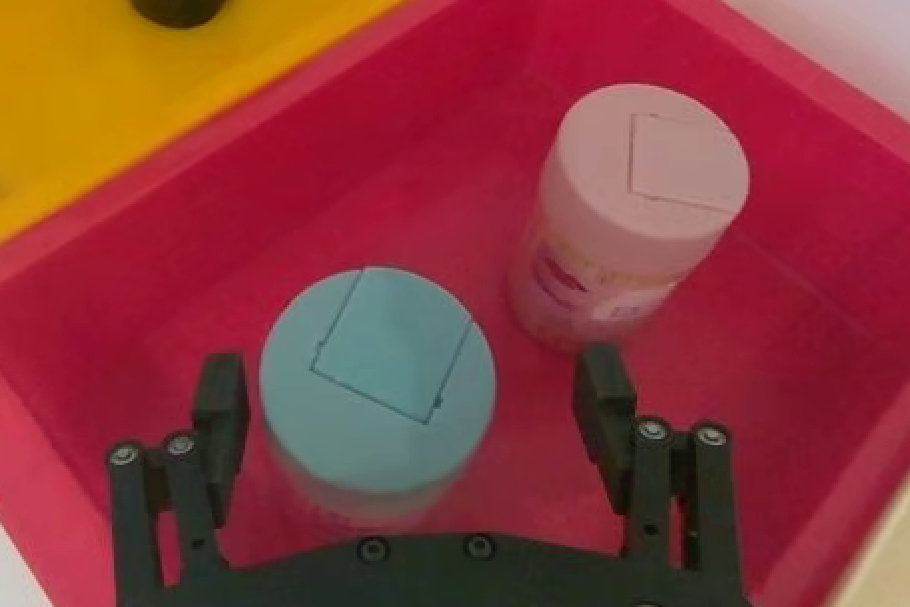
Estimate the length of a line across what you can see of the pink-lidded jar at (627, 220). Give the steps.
Physical size ≈ 4.7 cm
Endpoints: (539, 191), (712, 249)
Size in pixels = √((712 - 539)² + (249 - 191)²) = 182 px
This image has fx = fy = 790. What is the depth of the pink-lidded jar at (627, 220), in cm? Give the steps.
Depth = focal length × physical size / size in pixels = 790 × 4.7 / 182 = 20.4 cm
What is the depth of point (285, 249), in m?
0.280
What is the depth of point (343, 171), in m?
0.282
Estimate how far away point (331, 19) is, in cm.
25.7
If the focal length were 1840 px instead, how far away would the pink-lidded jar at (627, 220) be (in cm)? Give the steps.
Depth = focal length × physical size / size in pixels = 1840 × 4.7 / 182 = 47.5 cm
